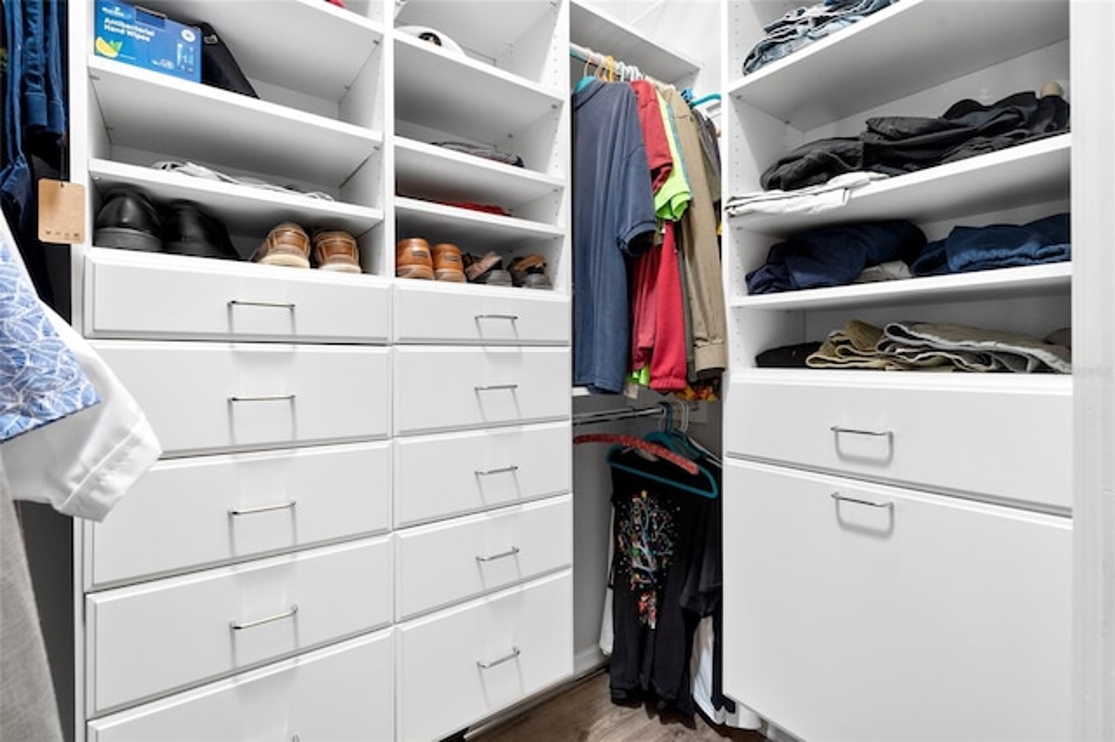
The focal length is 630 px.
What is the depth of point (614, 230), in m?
1.374
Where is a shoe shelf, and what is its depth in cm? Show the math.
Position in the image: (239, 201)
Opposite edges: (89, 173), (375, 225)
Size in pixels = √((375 - 89)² + (225 - 173)²) = 291 px
Physical size ≈ 50.6 cm
Depth = focal length × physical size / size in pixels = 630 × 50.6 / 291 = 109.5 cm
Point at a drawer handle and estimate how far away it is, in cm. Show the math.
Position in the image: (265, 620)
Opposite edges: (232, 629), (297, 610)
Size in pixels = √((297 - 232)² + (629 - 610)²) = 68 px
Physical size ≈ 10.8 cm
Depth = focal length × physical size / size in pixels = 630 × 10.8 / 68 = 100.1 cm
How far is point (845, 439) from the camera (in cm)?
120.1
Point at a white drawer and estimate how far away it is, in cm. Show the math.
Position in the image: (917, 431)
Opposite edges: (725, 420), (1070, 445)
Size in pixels = √((1070 - 725)² + (445 - 420)²) = 346 px
Physical size ≈ 60.3 cm
Depth = focal length × physical size / size in pixels = 630 × 60.3 / 346 = 109.8 cm
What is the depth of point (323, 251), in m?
1.148
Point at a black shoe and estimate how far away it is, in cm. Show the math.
Position in the image: (195, 232)
Opposite edges: (168, 216), (239, 258)
Size in pixels = √((239 - 168)² + (258 - 216)²) = 82 px
Physical size ≈ 13.7 cm
Depth = focal length × physical size / size in pixels = 630 × 13.7 / 82 = 105.3 cm
